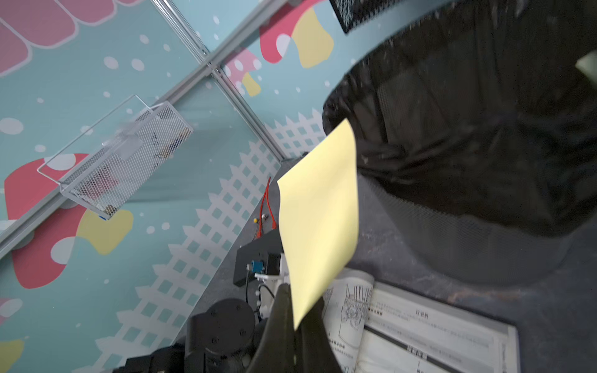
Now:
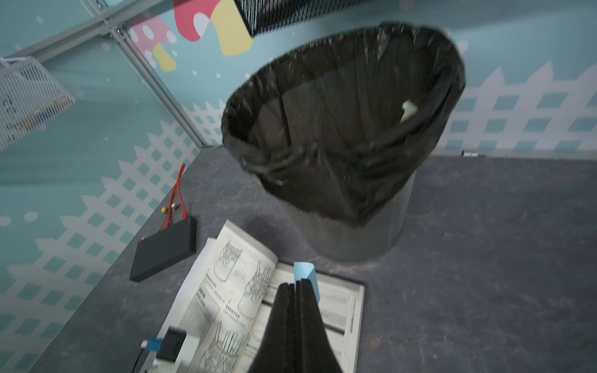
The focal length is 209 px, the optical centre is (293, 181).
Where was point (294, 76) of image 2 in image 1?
[390, 67]
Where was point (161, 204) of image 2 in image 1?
[252, 215]
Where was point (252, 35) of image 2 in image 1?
[345, 32]
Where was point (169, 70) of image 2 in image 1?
[255, 94]
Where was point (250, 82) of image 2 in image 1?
[344, 81]
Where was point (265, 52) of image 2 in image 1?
[346, 55]
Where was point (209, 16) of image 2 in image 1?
[290, 34]
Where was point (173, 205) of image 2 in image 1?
[262, 216]
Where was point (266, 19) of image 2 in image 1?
[364, 7]
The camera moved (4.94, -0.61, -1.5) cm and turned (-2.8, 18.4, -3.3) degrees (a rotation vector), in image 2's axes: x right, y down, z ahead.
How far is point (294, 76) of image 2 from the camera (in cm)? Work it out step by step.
Match in image 1: (390, 67)
Lens distortion: small, but non-square pixels can throw off triangulation
Depth ~ 35.9 cm
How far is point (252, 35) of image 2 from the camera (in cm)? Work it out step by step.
Match in image 1: (345, 32)
Lens distortion: small, but non-square pixels can throw off triangulation
Depth ~ 29.0 cm
